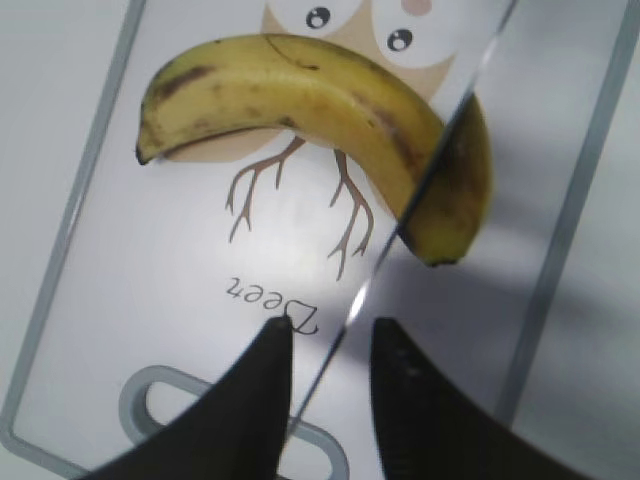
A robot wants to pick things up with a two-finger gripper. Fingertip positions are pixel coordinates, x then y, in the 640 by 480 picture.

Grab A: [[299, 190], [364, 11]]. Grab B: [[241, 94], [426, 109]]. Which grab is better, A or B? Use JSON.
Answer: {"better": "A", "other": "too_narrow"}

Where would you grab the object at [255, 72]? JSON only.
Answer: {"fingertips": [[309, 170], [354, 35]]}

